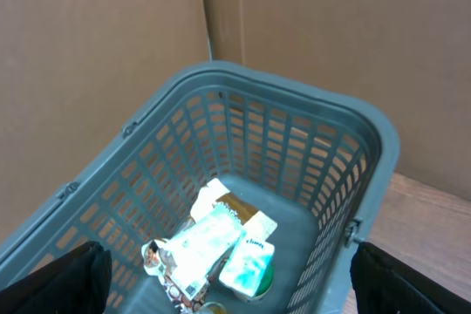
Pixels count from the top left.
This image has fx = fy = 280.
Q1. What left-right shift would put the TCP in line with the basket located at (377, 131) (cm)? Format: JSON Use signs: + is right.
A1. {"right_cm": 17.3}

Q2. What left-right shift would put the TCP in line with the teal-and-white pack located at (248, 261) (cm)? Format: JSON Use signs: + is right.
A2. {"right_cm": 3.7}

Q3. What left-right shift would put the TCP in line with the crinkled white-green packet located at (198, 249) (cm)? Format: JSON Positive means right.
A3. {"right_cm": -3.6}

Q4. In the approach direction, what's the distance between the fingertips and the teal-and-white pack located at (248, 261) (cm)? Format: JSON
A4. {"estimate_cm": 21.1}

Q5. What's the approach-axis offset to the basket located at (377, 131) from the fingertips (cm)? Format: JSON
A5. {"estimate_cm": 22.2}

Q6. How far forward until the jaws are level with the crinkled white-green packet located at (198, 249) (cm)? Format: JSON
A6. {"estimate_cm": 27.4}

